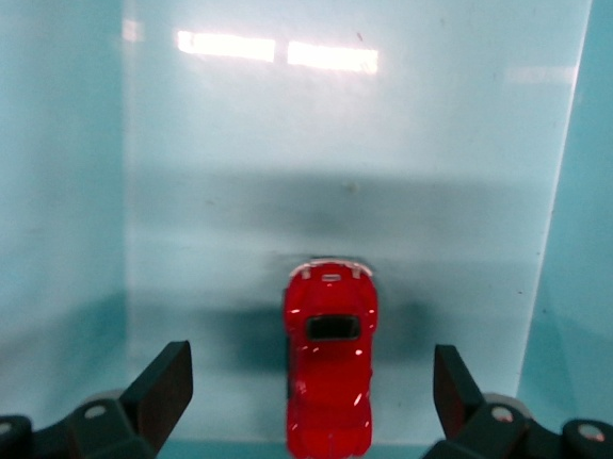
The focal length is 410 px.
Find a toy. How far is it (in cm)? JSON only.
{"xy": [308, 375], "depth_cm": 18.8}
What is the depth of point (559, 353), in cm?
20.4
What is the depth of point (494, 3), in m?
0.196
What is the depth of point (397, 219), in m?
0.213
